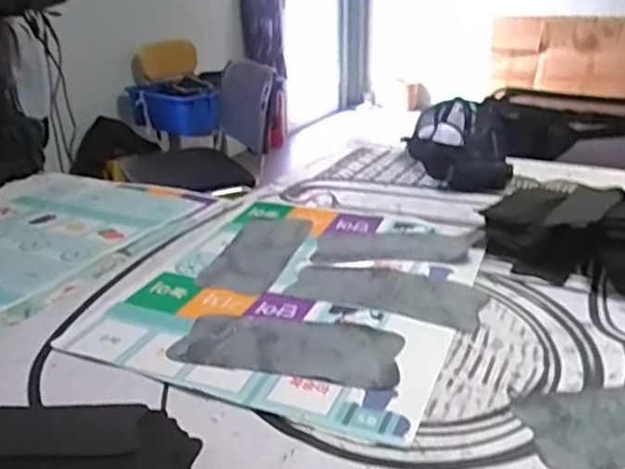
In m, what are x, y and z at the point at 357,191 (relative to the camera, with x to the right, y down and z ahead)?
(0.077, -0.073, 1.111)

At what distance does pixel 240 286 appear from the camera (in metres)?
0.777

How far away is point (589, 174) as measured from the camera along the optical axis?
1198mm

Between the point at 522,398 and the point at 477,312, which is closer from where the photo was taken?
the point at 522,398

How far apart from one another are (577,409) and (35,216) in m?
0.837

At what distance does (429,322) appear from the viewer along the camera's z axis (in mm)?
695

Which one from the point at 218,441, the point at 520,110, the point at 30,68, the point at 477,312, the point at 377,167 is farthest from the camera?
the point at 520,110

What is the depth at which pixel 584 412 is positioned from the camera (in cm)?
56.6

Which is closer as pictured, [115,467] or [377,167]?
[115,467]

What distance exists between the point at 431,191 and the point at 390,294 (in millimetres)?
427

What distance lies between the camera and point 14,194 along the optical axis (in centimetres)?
120.7

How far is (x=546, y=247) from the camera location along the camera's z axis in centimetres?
85.4

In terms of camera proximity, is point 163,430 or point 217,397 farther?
point 217,397

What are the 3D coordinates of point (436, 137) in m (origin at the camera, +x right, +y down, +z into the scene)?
(0.221, -0.173, 1.164)

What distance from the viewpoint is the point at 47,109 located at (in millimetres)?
1513

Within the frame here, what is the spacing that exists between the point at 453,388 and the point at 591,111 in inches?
54.64

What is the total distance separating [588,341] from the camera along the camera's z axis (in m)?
0.668

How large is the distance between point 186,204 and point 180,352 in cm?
43.9

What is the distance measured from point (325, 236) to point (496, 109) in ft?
3.491

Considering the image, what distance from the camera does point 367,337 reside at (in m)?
0.664

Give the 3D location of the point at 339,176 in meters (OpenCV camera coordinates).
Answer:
(0.048, -0.103, 1.166)

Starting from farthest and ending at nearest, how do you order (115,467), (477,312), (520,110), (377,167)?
1. (520,110)
2. (377,167)
3. (477,312)
4. (115,467)

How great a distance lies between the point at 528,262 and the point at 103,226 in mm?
612
